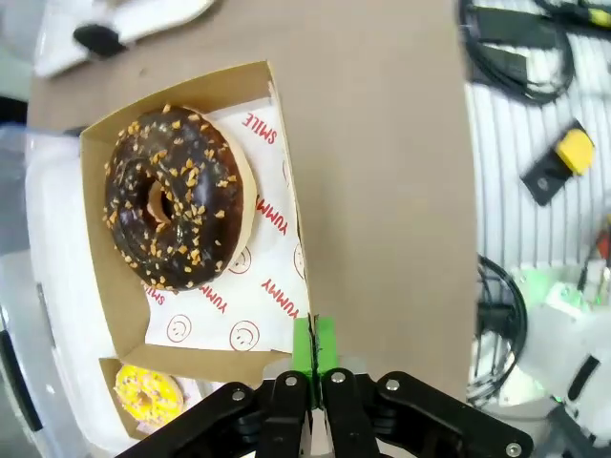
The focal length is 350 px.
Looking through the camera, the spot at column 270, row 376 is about 4.3 inches away.
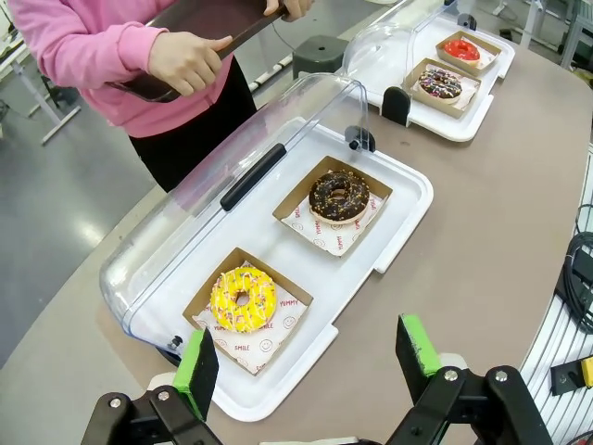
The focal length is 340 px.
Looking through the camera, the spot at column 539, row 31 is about 79.8 inches away.
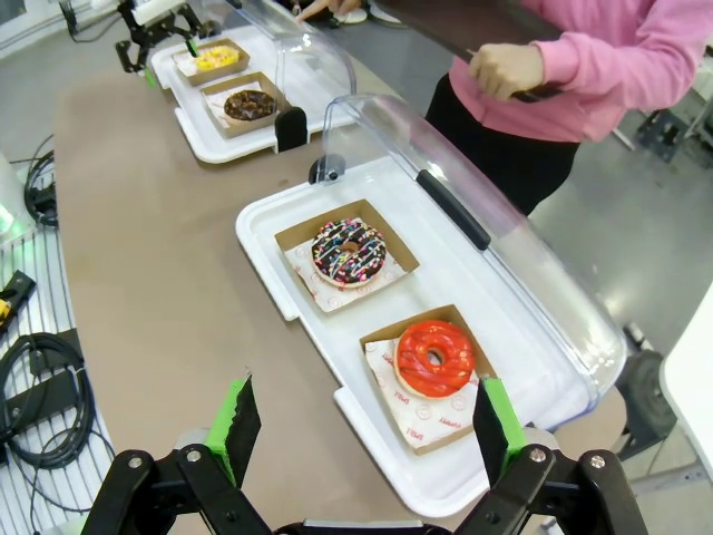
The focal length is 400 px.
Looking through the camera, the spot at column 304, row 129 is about 24.6 inches away.
